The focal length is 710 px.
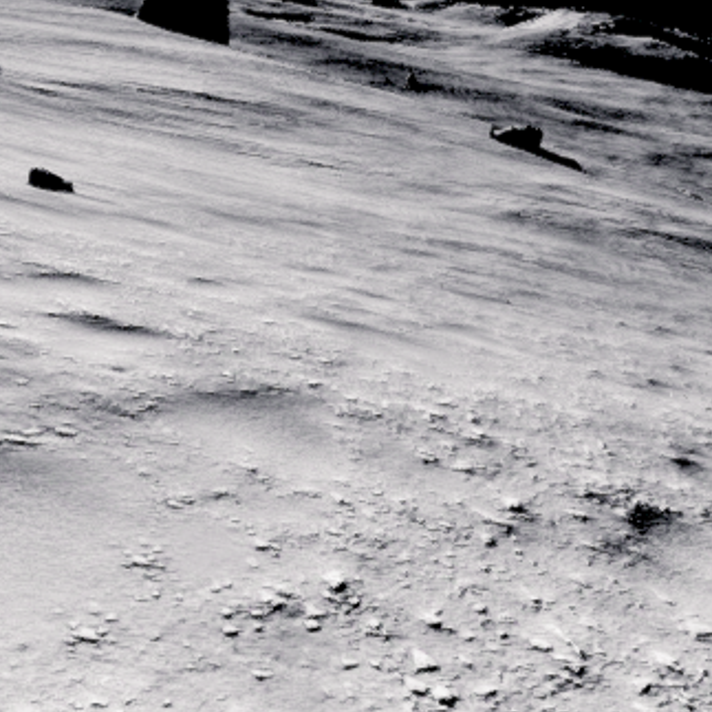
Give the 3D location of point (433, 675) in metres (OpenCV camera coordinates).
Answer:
(0.23, 0.94, 2.03)

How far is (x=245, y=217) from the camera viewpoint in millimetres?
11639

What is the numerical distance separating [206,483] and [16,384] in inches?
40.7

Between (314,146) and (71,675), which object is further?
(314,146)

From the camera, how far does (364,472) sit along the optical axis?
3.26 metres

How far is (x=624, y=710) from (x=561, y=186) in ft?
99.7

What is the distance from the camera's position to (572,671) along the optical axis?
2.27 meters

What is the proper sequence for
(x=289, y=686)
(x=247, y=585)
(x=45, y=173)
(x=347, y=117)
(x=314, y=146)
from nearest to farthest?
1. (x=289, y=686)
2. (x=247, y=585)
3. (x=45, y=173)
4. (x=314, y=146)
5. (x=347, y=117)

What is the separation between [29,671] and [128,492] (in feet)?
3.10

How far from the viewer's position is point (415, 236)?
1424 cm

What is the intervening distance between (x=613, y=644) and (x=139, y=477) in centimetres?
184

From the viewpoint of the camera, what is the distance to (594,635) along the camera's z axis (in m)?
2.51

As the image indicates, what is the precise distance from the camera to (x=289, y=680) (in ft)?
5.97

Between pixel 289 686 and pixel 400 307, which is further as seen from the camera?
pixel 400 307

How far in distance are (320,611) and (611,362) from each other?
6655 mm

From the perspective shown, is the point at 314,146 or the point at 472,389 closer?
the point at 472,389

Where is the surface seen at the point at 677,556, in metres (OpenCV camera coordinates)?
(1.56, 0.98, 3.39)

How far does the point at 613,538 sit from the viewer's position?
11.1ft

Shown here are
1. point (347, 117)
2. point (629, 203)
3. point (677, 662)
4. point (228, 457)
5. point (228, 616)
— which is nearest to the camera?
point (228, 616)

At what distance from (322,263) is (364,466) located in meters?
6.44

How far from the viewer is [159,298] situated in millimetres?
5214

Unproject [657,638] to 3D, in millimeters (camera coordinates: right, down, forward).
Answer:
(1144, 1072, 2627)

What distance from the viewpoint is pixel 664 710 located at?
2217mm
